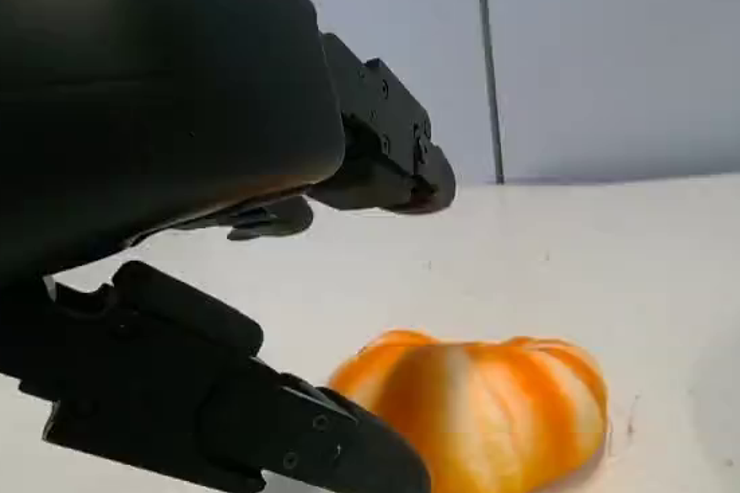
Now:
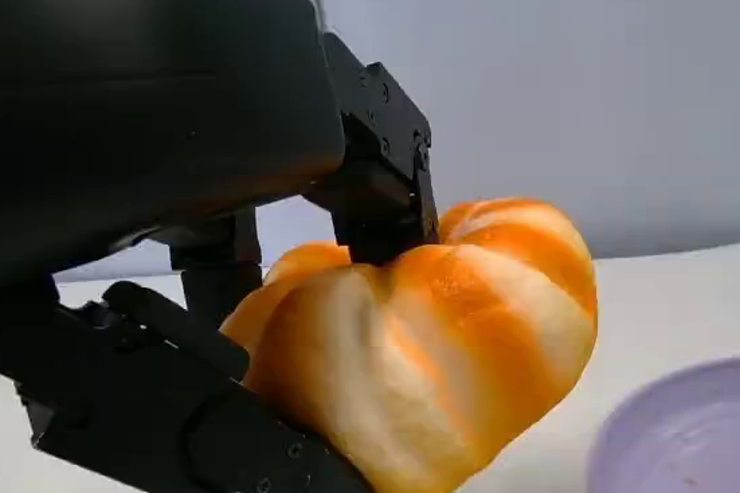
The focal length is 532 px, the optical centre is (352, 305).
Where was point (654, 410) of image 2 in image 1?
out of view
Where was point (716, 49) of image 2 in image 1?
out of view
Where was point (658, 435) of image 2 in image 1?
out of view
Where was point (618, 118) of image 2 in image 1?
out of view
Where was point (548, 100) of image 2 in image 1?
[710, 8]
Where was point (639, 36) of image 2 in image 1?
out of view
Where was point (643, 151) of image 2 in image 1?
out of view
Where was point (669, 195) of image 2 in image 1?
out of view
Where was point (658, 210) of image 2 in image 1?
out of view
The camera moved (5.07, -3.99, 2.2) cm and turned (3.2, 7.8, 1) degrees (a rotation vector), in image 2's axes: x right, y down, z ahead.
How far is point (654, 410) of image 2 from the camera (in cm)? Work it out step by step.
Match in image 1: out of view, so can't triangulate
Estimated depth ≈ 24.5 cm
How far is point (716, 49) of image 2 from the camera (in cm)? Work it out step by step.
Match in image 1: out of view, so can't triangulate
Estimated depth ≈ 34.2 cm
